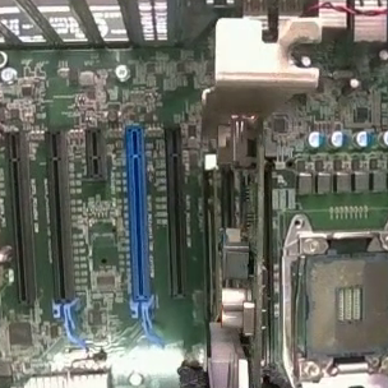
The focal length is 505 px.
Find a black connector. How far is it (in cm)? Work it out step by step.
Pixel: (172, 213)
Opposite edges: (172, 126), (180, 295)
Span in pixels = √((180 − 172)² + (295 − 126)²) = 169 px
True span ≈ 8.9 cm
Distance = focal length × true span / span in pixels = 505 × 8.9 / 169 = 26.6 cm
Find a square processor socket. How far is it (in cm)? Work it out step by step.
Pixel: (352, 300)
Opposite edges: (349, 255), (349, 356)
Span in pixels = 356 − 255 = 101 px
True span ≈ 5.8 cm
Distance = focal length × true span / span in pixels = 505 × 5.8 / 101 = 29.0 cm
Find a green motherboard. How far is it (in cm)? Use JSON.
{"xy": [95, 339], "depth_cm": 27.4}
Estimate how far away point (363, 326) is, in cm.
28.4
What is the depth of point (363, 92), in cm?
27.4
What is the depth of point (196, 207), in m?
0.271
